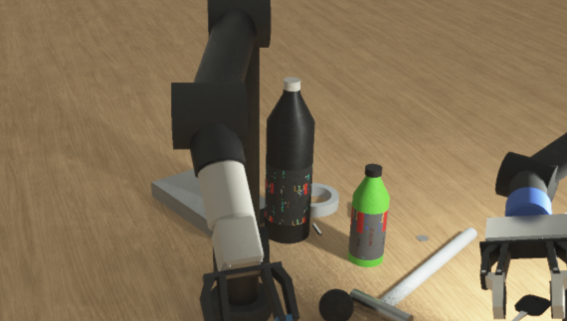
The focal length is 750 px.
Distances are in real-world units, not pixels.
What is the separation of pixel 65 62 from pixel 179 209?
1046 millimetres

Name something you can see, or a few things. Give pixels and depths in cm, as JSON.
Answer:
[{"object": "bottle", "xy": [368, 220], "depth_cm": 131.3}, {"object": "ball", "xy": [336, 306], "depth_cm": 117.1}, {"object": "key", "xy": [528, 307], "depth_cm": 69.4}]

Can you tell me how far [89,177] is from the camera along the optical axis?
1.647 metres

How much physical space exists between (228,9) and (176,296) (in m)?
0.502

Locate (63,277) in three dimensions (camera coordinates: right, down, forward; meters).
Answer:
(-0.381, 0.203, 1.301)

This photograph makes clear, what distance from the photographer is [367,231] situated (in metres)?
1.323

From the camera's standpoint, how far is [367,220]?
1313mm

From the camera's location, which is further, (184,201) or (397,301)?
(184,201)

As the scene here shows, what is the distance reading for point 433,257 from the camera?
52.88 inches

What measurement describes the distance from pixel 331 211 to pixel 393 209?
0.133 metres

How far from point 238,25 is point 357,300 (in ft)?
1.654

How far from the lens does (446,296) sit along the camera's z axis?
128.0 cm

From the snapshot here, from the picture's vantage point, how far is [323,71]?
234.2 cm

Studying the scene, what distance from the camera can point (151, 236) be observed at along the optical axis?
4.704 ft

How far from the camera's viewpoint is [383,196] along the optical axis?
51.45 inches

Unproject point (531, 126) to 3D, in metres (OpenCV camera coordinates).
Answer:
(0.656, -0.089, 1.982)
